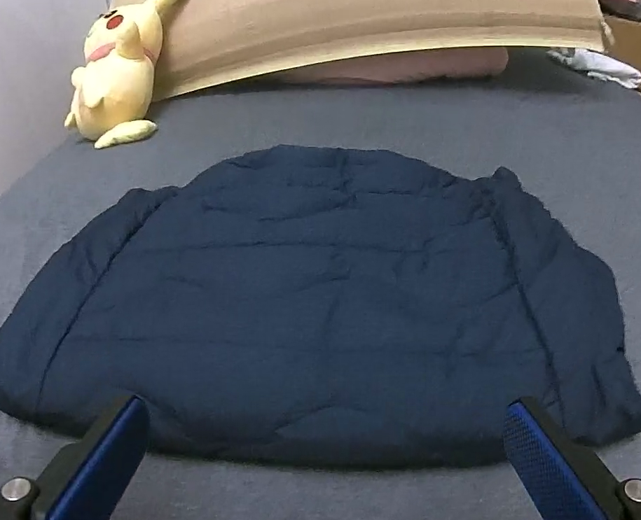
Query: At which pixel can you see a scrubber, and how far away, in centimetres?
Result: I can't see the scrubber here.
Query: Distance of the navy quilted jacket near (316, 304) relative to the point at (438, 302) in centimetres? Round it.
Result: 9 centimetres
